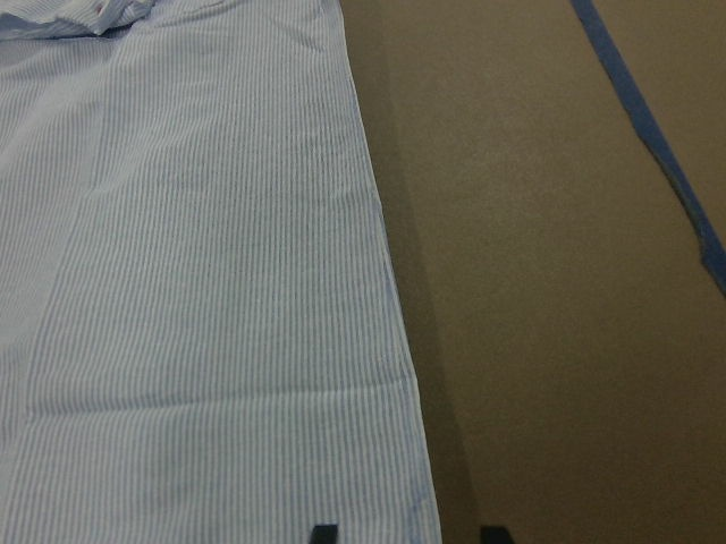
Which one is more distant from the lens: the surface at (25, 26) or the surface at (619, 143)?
the surface at (25, 26)

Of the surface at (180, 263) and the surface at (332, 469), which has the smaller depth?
the surface at (332, 469)

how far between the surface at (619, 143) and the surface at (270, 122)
167mm

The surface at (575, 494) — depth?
166mm

